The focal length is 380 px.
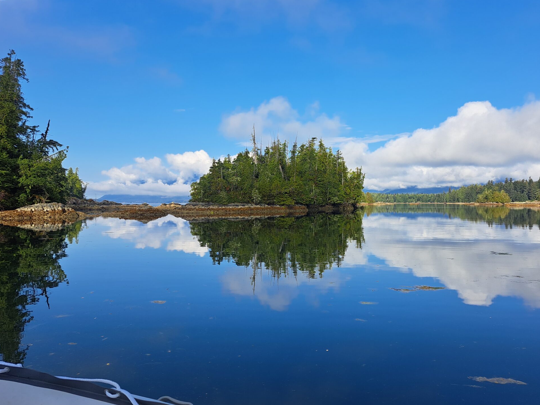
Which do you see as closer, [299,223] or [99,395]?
[99,395]

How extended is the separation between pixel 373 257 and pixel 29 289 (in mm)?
8660

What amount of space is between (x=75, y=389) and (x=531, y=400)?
12.4ft

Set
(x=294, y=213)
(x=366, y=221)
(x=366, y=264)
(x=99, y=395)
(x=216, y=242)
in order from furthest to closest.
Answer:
(x=294, y=213), (x=366, y=221), (x=216, y=242), (x=366, y=264), (x=99, y=395)

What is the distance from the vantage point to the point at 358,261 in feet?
35.4

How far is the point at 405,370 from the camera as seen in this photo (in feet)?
13.0

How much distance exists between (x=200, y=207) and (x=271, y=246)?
3410cm

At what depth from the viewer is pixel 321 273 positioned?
363 inches

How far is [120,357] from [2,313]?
3.09 meters

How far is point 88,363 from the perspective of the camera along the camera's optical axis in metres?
4.52

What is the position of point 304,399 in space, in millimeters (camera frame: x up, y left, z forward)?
(-1817, -324, 3459)

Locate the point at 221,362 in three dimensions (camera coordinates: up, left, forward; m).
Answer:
(-1.82, 0.54, 4.37)

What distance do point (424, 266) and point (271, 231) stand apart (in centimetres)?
1202

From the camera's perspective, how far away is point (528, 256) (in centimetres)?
1091

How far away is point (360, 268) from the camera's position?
9699mm

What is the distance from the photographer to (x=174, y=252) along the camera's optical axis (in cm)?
1306

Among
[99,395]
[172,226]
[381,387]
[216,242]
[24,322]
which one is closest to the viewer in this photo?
[99,395]

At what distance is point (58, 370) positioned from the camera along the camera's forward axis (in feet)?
14.3

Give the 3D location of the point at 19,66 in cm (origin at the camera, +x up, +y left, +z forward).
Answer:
(1487, 2725, 4490)

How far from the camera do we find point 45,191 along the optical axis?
3841 cm

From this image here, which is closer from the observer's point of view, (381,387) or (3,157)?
(381,387)

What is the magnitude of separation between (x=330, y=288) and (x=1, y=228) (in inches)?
915

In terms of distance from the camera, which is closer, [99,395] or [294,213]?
[99,395]
